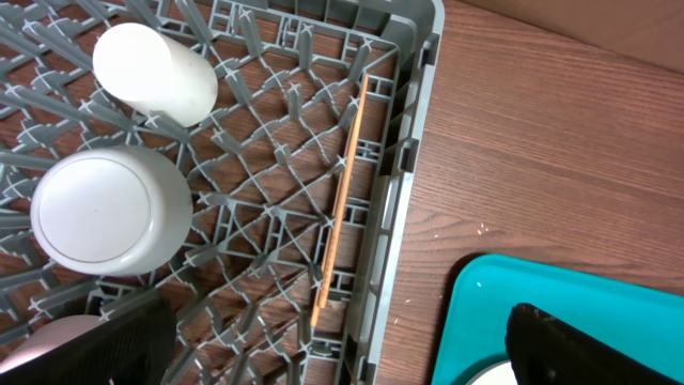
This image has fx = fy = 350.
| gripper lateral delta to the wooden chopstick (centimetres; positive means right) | 1.0 |
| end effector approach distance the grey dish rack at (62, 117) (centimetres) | 24.6 |
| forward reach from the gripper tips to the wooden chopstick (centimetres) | 25.0 |
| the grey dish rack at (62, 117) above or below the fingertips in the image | above |
